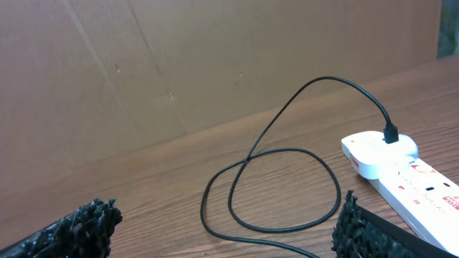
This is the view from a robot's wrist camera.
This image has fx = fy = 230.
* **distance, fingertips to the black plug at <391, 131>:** 0.26 m
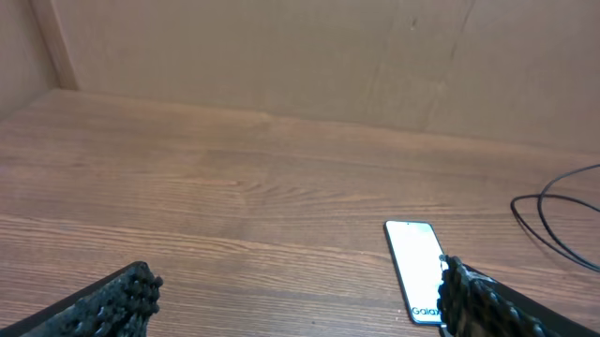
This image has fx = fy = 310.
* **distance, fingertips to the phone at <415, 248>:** 0.39 m
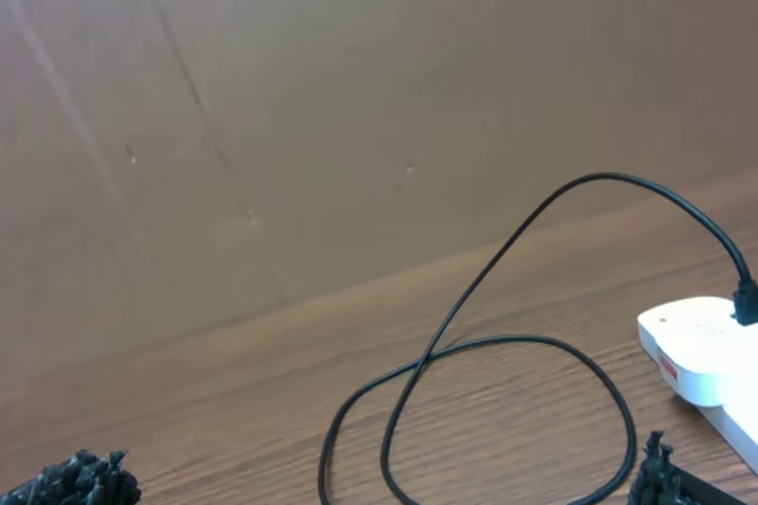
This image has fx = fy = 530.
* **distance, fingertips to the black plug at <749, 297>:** 0.26 m
